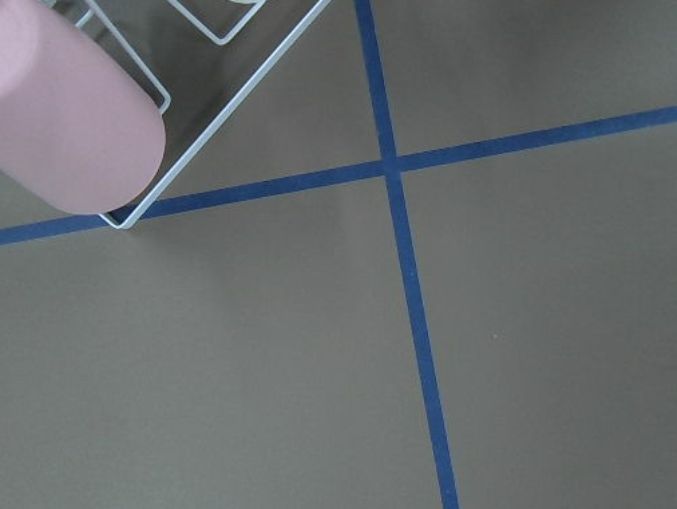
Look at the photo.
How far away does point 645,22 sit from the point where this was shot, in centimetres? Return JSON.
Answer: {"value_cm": 38.9}
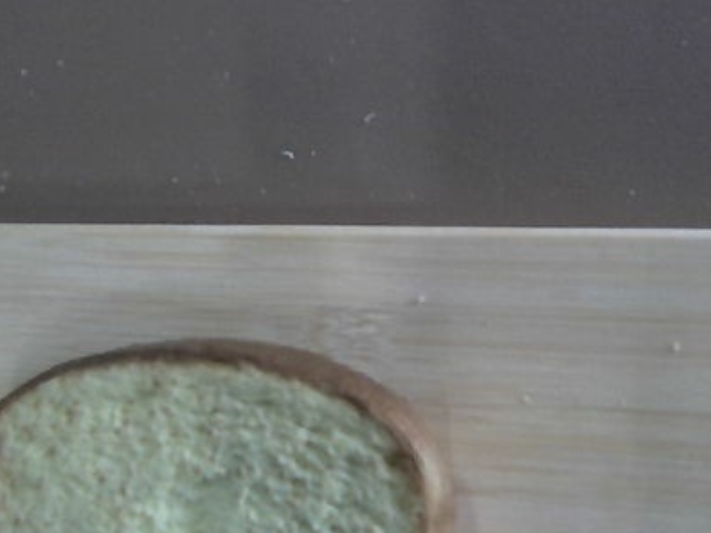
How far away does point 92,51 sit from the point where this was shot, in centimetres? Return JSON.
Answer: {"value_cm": 21.3}
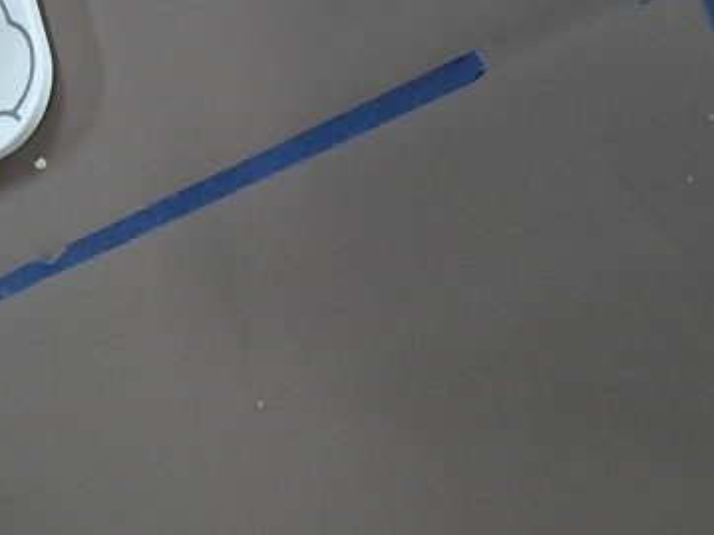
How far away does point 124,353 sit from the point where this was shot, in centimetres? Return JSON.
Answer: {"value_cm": 36.0}
